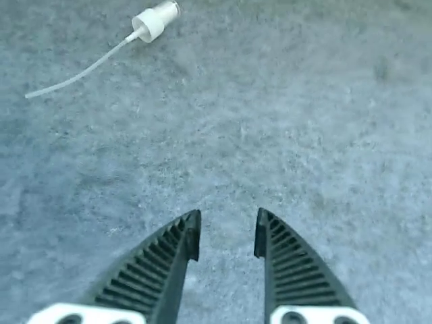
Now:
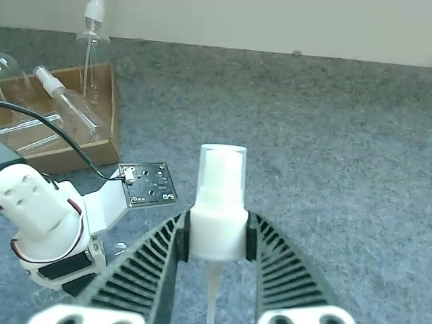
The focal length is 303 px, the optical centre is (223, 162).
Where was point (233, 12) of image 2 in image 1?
out of view
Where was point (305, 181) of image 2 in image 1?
[224, 84]
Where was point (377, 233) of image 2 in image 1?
[315, 142]
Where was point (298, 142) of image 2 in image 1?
[211, 30]
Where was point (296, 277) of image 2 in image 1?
on the gripper
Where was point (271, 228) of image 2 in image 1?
on the gripper
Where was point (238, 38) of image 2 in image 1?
out of view
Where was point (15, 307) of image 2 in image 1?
out of view
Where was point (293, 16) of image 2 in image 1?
out of view
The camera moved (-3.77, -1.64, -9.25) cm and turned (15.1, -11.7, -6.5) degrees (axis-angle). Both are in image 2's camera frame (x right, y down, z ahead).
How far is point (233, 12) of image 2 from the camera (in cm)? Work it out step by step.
Match in image 1: out of view, so can't triangulate
Depth ≈ 45.3 cm
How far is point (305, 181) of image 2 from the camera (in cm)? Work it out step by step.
Match in image 1: (224, 84)
Lens distortion: small
With the camera's turn undone = (224, 84) rotated by (-15.1, 11.7, 6.5) degrees = (290, 169)
Parallax in x = 290 − 305 = -15 px
Pixels from centre = 290 − 223 = 67 px
Depth = (focal length × move right − pixels from centre × move ahead) / parallax = (303 × (-3.77) − 67 × (-9.25)) / (-15) = (-1142.31 − (-619.75)) / (-15) = -522.56 / (-15) = 34.8 cm
